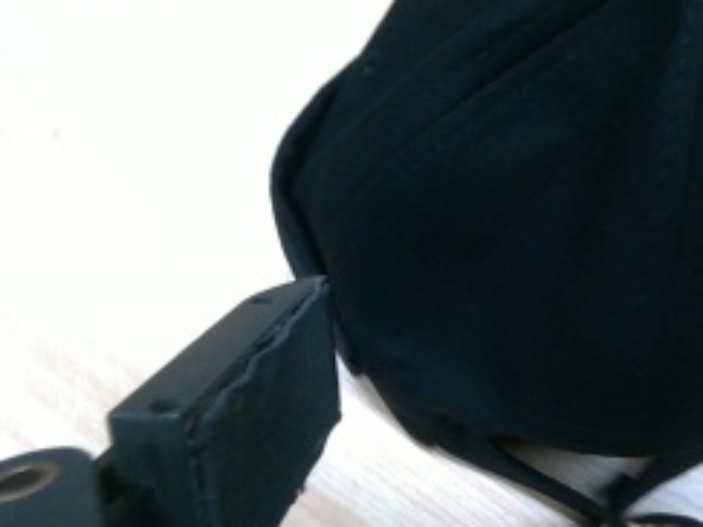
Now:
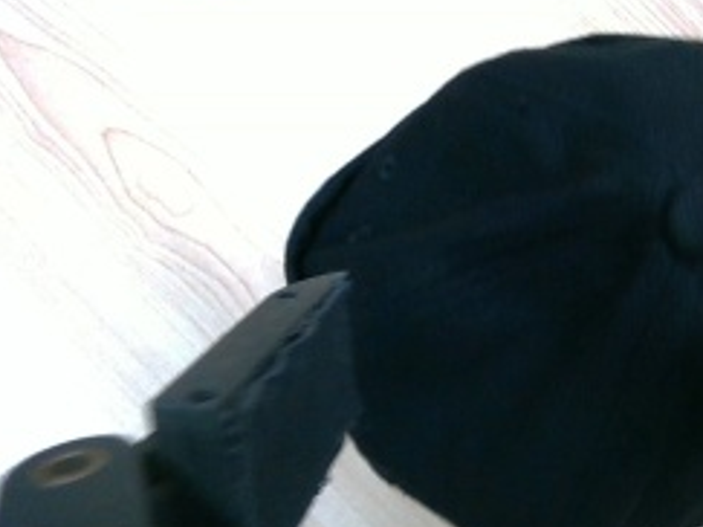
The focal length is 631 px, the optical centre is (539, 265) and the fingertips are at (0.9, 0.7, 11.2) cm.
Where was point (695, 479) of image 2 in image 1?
out of view
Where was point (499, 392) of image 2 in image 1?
[546, 243]
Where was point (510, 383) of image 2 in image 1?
[557, 228]
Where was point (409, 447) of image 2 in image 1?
[451, 373]
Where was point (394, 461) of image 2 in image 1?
[436, 403]
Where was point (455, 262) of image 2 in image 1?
[466, 77]
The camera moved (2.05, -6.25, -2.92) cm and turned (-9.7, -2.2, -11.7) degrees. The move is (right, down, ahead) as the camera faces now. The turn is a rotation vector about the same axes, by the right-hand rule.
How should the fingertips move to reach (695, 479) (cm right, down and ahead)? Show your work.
Match in image 1: out of view, so can't triangulate
Depth ~ 17.0 cm
Right of the camera = (x - centre x) * depth / focal length = (695 - 539) * 17.0 / 631 = 4.2 cm
Down from the camera = (y - centre y) * depth / focal length = (479 - 265) * 17.0 / 631 = 5.8 cm
From the fingertips = (right, down, depth) - fingertips = (4.2, 5.8, 17.0) - (0.9, 0.7, 11.2) = (3.3, 5.1, 5.8) cm
Between the fingers? no
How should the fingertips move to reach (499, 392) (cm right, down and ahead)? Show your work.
Match in image 1: (546, 243)
Lens distortion: small
Without the rotation = (546, 243) rotated by (9.7, 2.2, 11.7) degrees = (586, 139)
Shift in y = 139 - 392 = -253 px
Pixels from centre = 139 - 265 = -126 px
Depth = (focal length * move down - pixels from centre * move ahead) / shift = (631 * (-6.25) - (-126) * (-2.92)) / (-253) = (-3943.75 - 367.92) / (-253) = -4311.67 / (-253) = 17.0 cm
Right of the camera = (x - centre x) * depth / focal length = (499 - 539) * 17.0 / 631 = -1.1 cm
Down from the camera = (y - centre y) * depth / focal length = (392 - 265) * 17.0 / 631 = 3.4 cm
From the fingertips = (right, down, depth) - fingertips = (-1.1, 3.4, 17.0) - (0.9, 0.7, 11.2) = (-2.0, 2.7, 5.8) cm
Between the fingers? no
